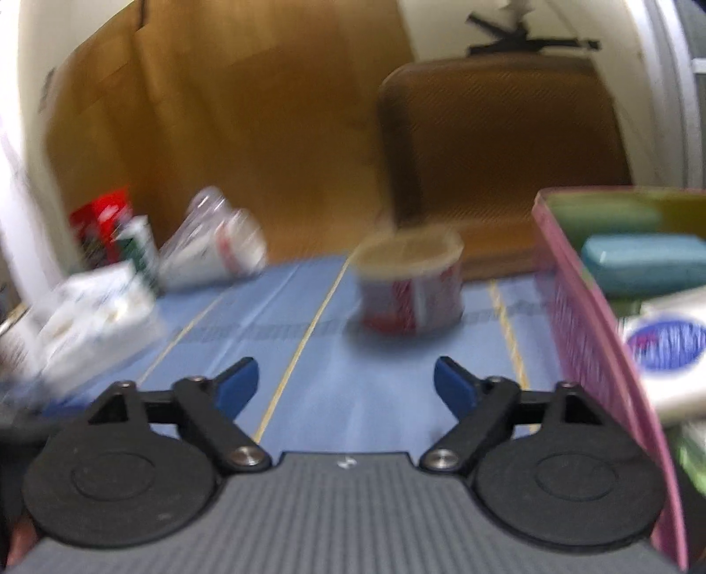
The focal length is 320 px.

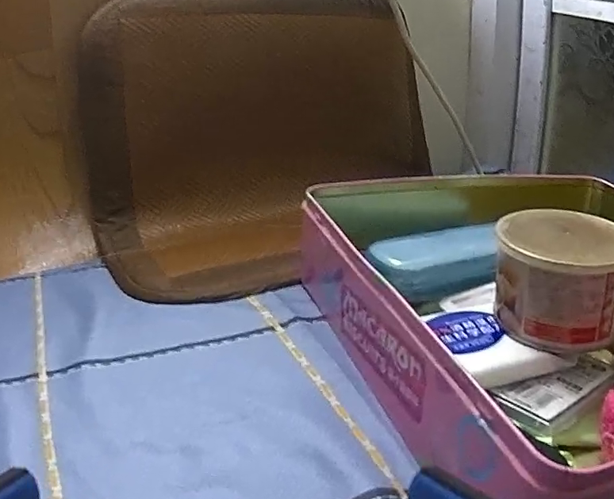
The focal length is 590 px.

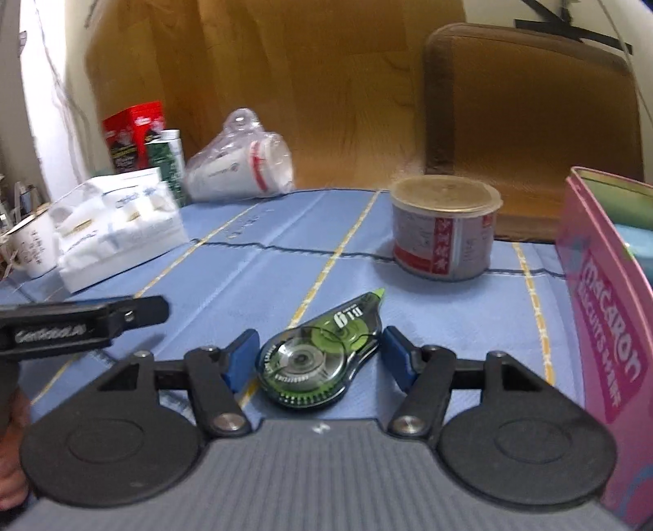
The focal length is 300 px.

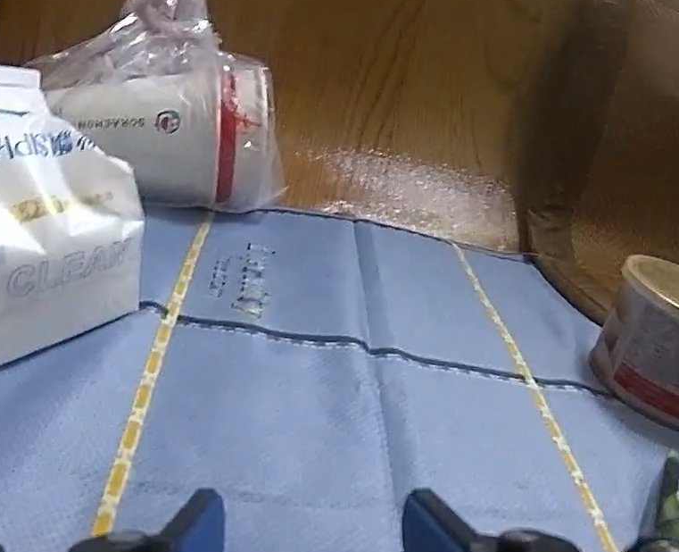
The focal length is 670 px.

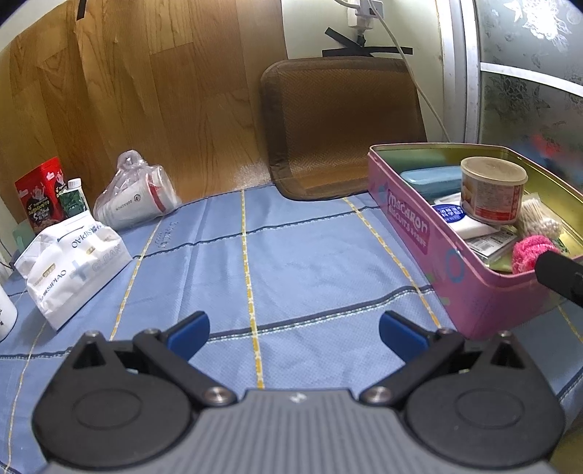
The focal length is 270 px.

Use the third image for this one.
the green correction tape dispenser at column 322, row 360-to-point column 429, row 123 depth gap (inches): 10.3
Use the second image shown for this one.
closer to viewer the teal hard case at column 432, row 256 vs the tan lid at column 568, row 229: tan lid
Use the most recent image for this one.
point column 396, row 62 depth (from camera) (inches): 19.6
